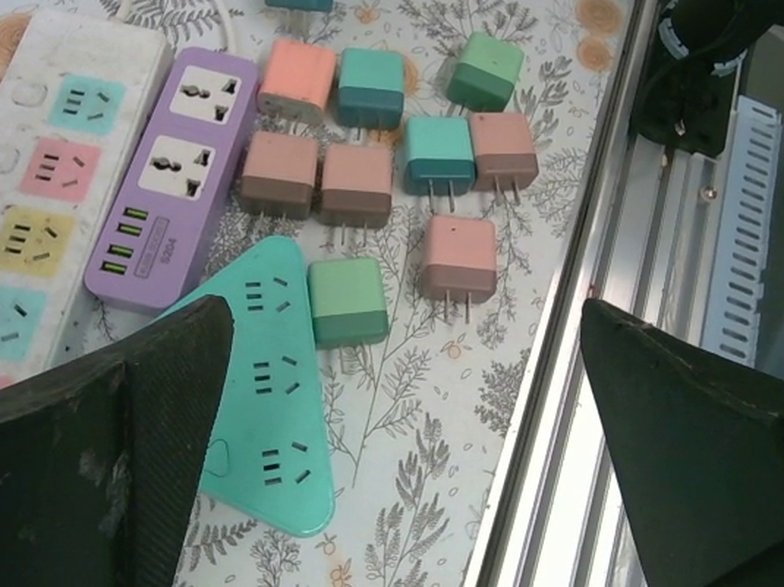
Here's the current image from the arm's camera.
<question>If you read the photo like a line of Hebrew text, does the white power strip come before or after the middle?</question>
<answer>After</answer>
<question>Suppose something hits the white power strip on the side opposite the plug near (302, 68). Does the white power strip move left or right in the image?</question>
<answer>Right</answer>
